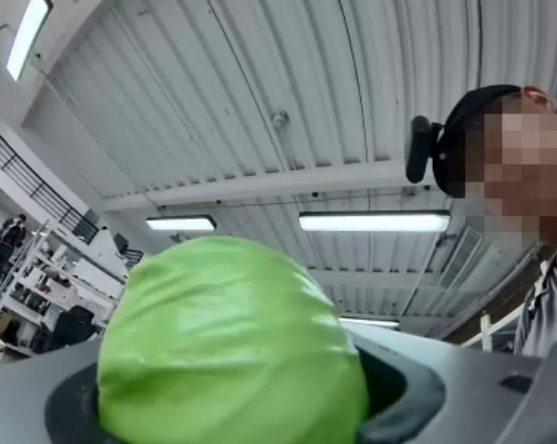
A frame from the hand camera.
- So is the spot at pixel (46, 135) further from the camera than 5 metres, would you say?
- no
- What distance is the spot at pixel (57, 67) from the camera at?
- about 1.21 metres
- Which is closest to the camera between the spot at pixel (137, 145) and the spot at pixel (254, 86)?
- the spot at pixel (254, 86)
- Quick one: depth of the spot at pixel (110, 264)?
- about 2.91 metres
- Q: distance between the spot at pixel (148, 133) and the spot at pixel (57, 67)?
- about 1.18 metres
